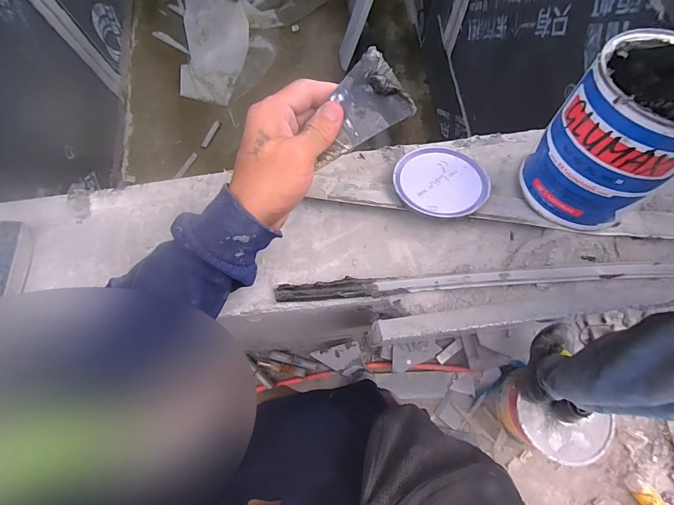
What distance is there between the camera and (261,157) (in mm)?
245

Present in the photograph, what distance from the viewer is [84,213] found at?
1.237 ft

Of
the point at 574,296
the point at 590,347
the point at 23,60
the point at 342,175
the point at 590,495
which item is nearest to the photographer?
the point at 574,296

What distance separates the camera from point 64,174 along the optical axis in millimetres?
1295

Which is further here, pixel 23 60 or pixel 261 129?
pixel 23 60

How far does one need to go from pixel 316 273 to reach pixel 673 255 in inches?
13.14

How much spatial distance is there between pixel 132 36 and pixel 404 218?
197.1 centimetres

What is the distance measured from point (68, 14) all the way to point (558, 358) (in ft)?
6.620

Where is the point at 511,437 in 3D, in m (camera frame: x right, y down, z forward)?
(0.636, 0.671, 1.281)

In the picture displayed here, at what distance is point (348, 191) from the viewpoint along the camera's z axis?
1.158 ft

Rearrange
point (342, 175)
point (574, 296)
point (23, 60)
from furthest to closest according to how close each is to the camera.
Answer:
point (23, 60) → point (342, 175) → point (574, 296)

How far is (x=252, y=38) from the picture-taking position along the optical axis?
67.27 inches

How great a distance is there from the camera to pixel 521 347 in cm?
129.0

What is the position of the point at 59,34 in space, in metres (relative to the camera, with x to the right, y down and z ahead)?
(-0.972, -0.765, 1.236)

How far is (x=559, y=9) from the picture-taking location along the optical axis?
30.34 inches

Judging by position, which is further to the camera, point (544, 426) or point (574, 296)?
point (544, 426)

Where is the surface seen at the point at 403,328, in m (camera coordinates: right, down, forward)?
(0.056, 0.064, 0.295)

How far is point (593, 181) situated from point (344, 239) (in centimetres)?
21.3

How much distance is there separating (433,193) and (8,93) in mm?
1373

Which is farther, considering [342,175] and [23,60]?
[23,60]

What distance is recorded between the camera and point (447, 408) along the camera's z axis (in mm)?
1327

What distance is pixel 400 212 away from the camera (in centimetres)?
36.0

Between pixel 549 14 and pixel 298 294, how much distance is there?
0.912m
